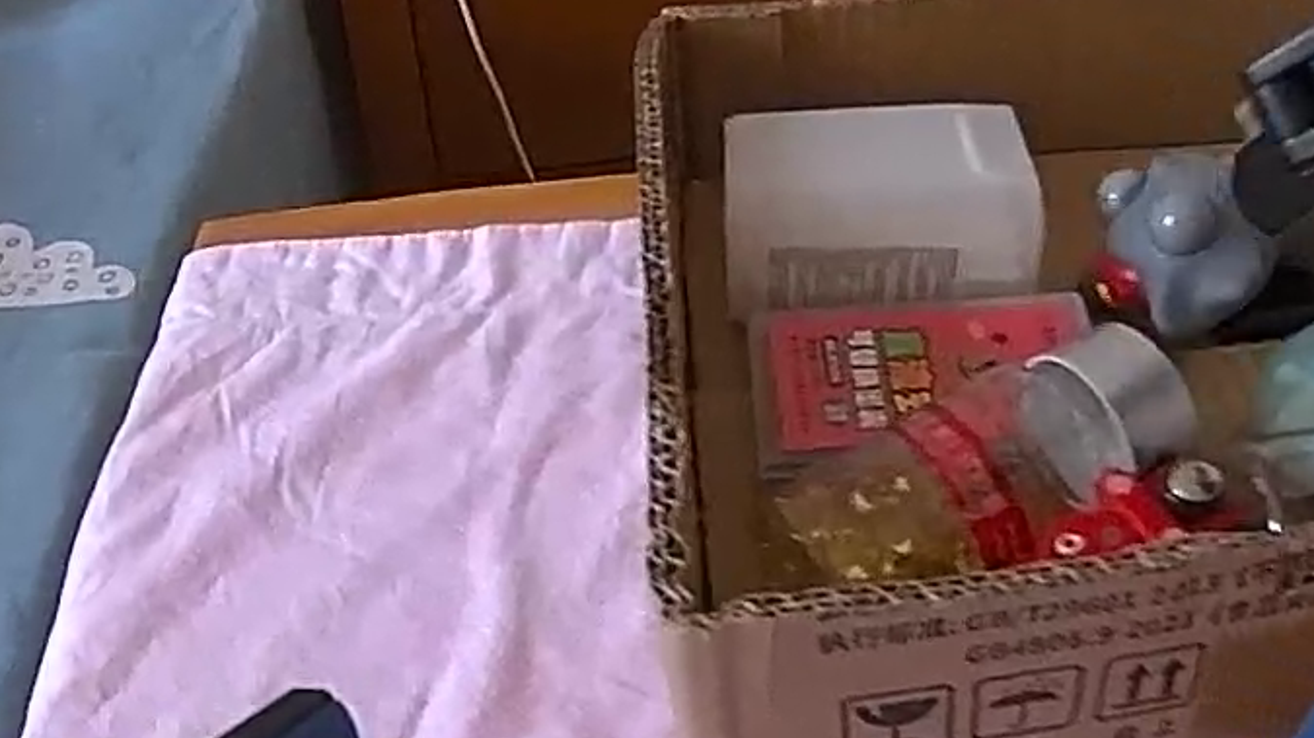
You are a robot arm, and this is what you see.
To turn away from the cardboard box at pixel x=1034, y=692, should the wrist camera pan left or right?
left
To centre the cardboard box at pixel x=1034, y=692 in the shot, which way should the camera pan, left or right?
right
